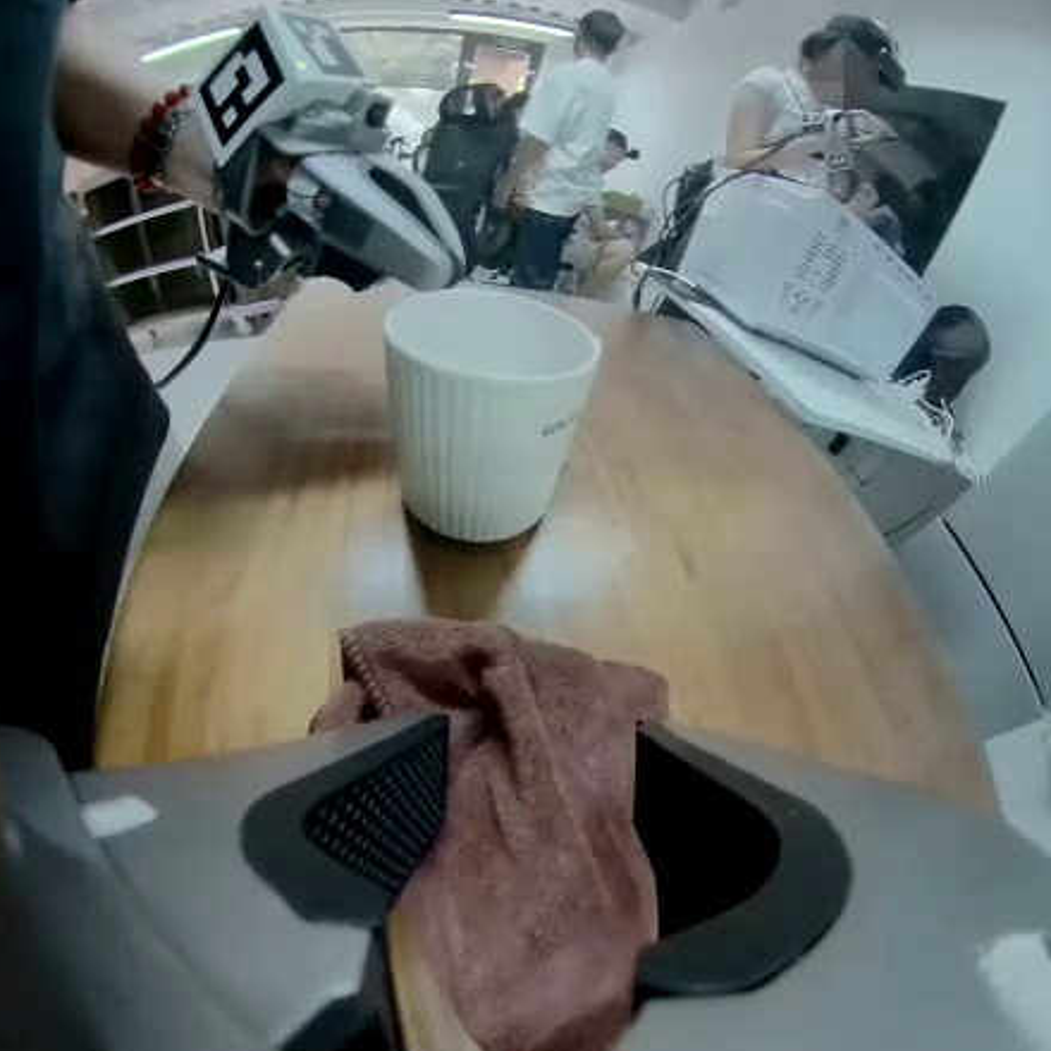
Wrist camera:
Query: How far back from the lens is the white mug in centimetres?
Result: 14.3
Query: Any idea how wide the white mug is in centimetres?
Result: 8.2
